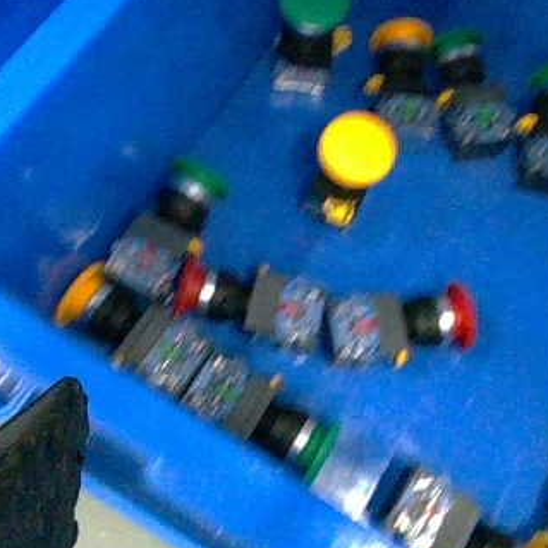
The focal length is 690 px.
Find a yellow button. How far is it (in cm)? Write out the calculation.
Pixel: (356, 152)
Edges: (357, 110), (357, 188)
Span in pixels = 188 − 110 = 78 px
Real span ≈ 4.0 cm
Distance = focal length × real span / span in pixels = 690 × 4.0 / 78 = 35.4 cm
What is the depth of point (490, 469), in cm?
34.0
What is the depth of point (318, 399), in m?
0.339
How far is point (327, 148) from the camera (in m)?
0.337
